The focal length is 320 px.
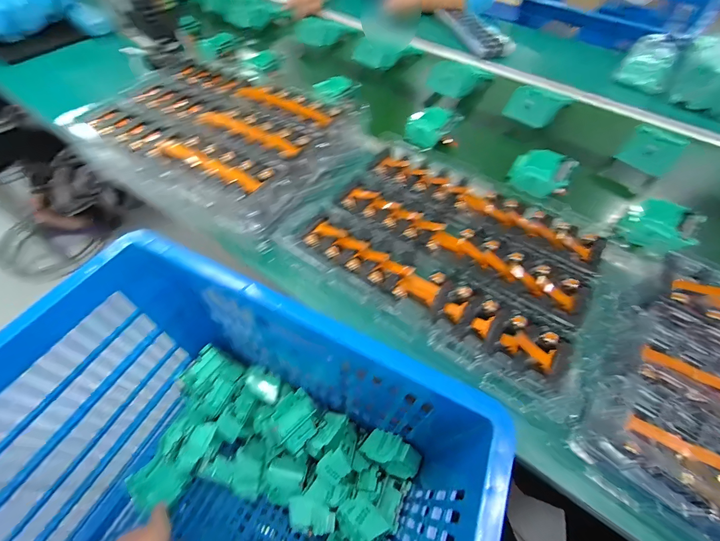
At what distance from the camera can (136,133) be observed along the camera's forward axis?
0.469 m

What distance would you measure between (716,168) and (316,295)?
802 mm

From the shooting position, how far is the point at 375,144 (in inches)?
20.23

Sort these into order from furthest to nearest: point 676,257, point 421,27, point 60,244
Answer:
point 60,244 > point 421,27 > point 676,257

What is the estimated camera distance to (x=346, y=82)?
65.8 cm

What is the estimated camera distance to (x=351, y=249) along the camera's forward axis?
396 mm

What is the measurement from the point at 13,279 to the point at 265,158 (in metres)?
1.542

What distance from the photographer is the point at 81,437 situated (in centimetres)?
41.7

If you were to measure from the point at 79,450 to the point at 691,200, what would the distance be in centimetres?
102.3

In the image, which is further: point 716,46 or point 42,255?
point 42,255

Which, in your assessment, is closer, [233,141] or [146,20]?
[233,141]

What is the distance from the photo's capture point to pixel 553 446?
1.037 ft

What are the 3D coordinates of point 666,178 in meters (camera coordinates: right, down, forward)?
(0.540, -0.162, 0.555)

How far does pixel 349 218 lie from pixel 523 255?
0.743ft

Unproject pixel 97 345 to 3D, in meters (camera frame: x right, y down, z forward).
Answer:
(-0.323, 0.092, 0.387)

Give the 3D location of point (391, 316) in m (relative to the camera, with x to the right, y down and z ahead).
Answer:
(0.037, 0.054, 0.374)

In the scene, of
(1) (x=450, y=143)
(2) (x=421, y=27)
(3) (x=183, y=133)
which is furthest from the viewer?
(2) (x=421, y=27)

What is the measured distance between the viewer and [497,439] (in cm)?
27.3

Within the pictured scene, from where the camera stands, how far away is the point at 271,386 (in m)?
0.565

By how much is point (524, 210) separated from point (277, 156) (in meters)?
0.346

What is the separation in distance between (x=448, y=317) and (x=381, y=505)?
1.188 ft

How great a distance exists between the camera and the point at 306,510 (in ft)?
1.623

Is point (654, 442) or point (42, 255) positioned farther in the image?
point (42, 255)
